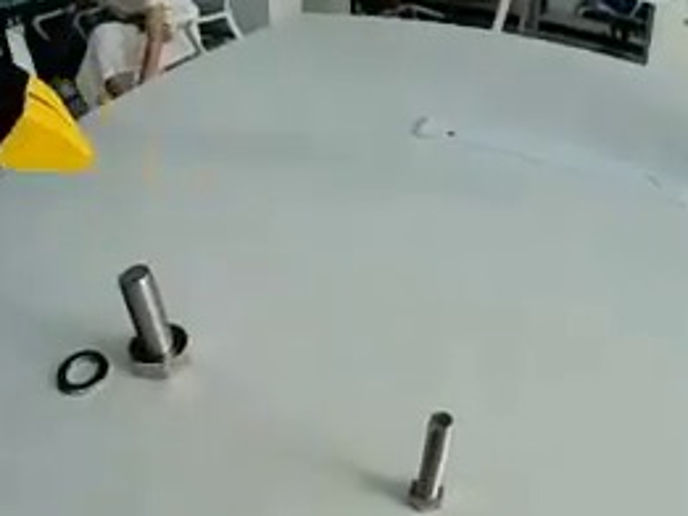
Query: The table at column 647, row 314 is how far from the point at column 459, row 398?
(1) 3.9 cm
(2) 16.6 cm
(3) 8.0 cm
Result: 2
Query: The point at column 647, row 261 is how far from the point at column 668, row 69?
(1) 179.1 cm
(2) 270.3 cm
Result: 2
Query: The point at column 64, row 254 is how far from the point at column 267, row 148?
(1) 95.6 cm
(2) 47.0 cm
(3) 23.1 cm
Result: 3
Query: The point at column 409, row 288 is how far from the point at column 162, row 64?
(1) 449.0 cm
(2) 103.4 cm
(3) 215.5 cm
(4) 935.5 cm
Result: 3
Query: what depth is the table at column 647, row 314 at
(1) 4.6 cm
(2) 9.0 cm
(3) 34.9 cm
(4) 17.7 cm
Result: 3
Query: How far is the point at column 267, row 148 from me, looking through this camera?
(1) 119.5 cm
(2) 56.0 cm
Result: 2
